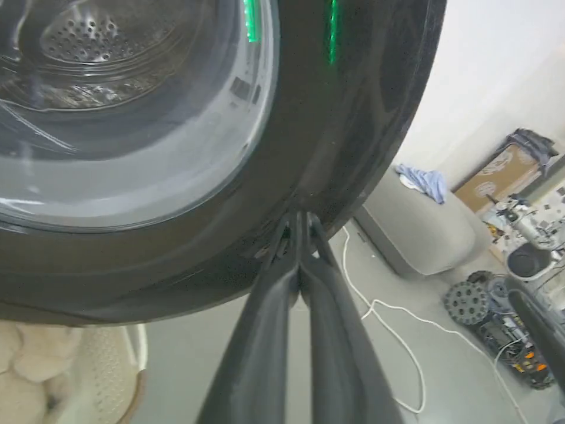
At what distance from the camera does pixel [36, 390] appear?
approximately 34.5 cm

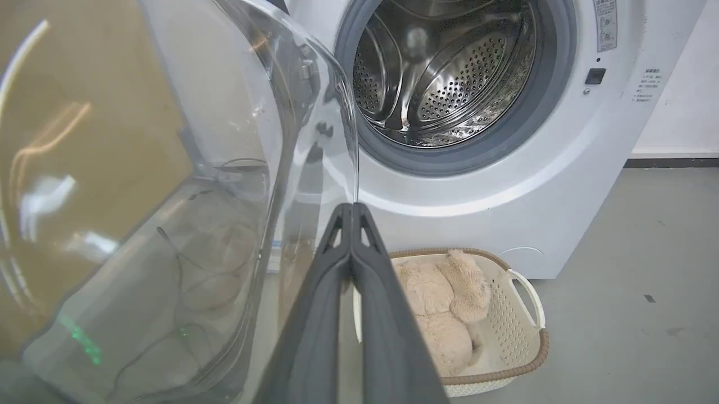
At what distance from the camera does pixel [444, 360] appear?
approximately 44.1 cm

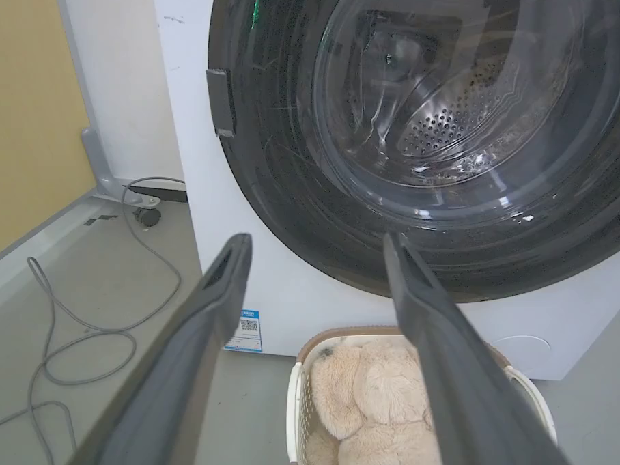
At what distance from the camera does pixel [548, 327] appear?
approximately 47.2 cm

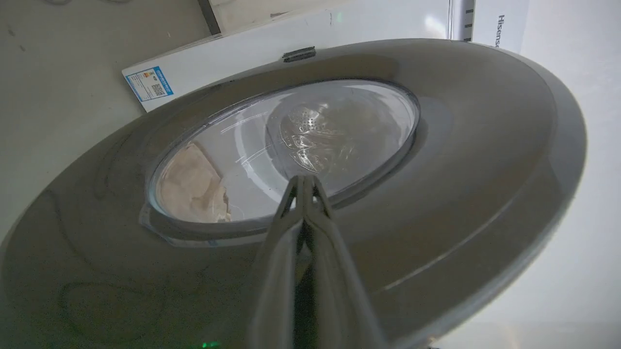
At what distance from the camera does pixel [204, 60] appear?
approximately 58.9 cm

